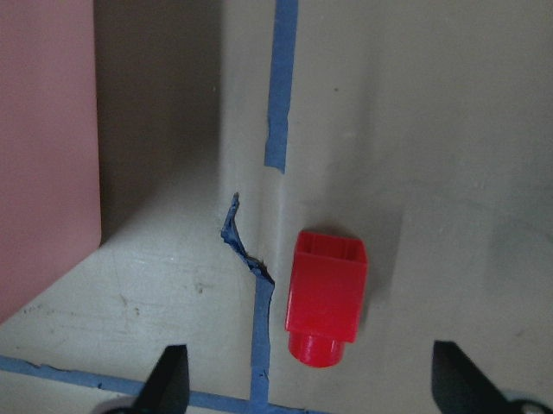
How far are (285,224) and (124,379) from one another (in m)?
0.134

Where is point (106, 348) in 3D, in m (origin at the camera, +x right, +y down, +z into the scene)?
(-0.098, 0.081, 0.229)

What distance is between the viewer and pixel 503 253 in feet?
0.610

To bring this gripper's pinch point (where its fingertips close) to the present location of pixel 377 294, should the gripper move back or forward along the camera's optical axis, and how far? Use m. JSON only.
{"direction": "forward", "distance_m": 0.039}

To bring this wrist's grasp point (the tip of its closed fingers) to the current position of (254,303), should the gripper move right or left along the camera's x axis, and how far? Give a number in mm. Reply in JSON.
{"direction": "left", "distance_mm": 24}

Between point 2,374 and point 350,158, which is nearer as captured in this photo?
point 350,158

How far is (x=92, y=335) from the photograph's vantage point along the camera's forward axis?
0.750ft

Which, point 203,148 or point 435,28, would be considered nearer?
point 435,28

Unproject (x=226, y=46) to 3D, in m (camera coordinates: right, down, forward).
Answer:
(-0.023, -0.073, 0.182)

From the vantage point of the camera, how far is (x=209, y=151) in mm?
195

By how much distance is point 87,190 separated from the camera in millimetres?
191

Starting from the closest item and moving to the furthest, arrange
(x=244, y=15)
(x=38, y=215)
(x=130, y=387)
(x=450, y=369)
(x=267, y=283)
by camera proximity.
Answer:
(x=450, y=369) → (x=38, y=215) → (x=244, y=15) → (x=267, y=283) → (x=130, y=387)

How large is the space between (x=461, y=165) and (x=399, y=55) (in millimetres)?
56

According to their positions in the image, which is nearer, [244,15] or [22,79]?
[22,79]

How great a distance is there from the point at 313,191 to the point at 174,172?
0.069 meters

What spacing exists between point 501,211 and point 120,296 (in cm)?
19.7

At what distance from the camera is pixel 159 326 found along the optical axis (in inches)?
8.71

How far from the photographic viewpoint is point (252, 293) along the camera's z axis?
209 millimetres

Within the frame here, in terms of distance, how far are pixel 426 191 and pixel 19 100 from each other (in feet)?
0.551

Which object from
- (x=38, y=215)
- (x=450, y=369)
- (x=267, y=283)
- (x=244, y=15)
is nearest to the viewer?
(x=450, y=369)

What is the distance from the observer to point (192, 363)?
0.734 feet

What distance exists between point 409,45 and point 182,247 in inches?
5.67

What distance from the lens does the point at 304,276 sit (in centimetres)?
16.9

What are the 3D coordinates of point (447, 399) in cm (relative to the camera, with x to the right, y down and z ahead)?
(5.6, 6.4, 13.2)

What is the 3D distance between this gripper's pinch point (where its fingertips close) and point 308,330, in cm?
1.4

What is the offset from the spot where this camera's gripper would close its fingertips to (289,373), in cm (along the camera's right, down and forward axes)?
(-0.6, 3.2, 5.6)

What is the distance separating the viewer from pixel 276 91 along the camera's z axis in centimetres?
18.4
